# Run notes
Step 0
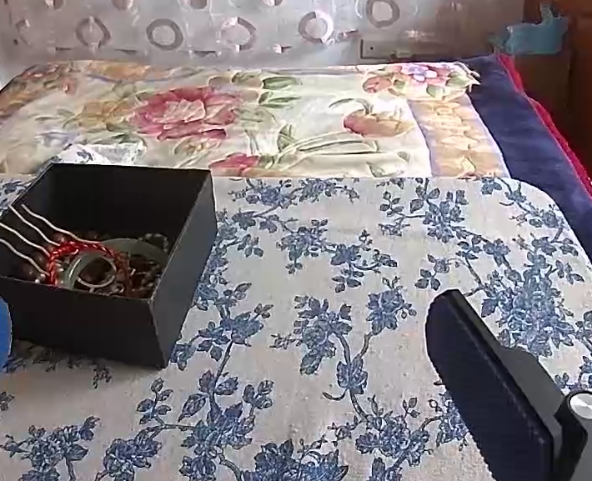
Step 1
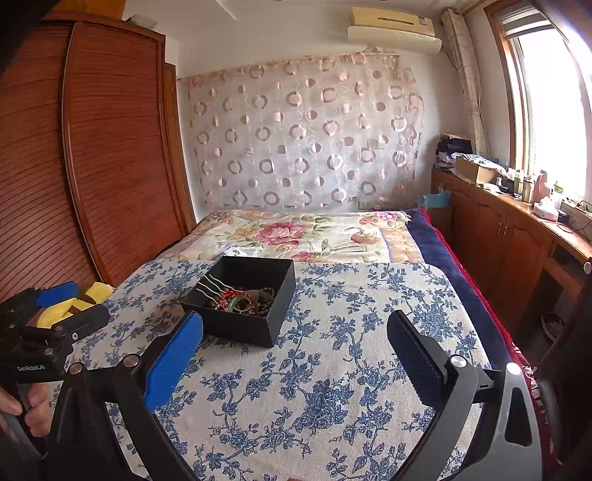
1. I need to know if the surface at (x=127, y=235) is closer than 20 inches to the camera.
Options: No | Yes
No
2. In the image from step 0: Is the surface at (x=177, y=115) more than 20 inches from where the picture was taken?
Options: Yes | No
Yes
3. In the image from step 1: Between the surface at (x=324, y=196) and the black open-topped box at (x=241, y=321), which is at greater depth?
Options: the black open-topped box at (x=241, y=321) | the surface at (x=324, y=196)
the surface at (x=324, y=196)
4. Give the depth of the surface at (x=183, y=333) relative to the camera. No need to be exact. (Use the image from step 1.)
3 inches.
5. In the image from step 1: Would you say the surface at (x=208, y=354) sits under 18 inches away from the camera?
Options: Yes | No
Yes
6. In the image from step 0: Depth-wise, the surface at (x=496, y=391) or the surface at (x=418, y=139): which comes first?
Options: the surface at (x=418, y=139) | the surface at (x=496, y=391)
the surface at (x=496, y=391)
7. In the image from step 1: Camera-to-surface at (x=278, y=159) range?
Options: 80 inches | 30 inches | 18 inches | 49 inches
80 inches
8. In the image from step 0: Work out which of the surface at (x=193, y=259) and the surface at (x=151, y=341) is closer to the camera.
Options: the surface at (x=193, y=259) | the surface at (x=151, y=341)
the surface at (x=151, y=341)
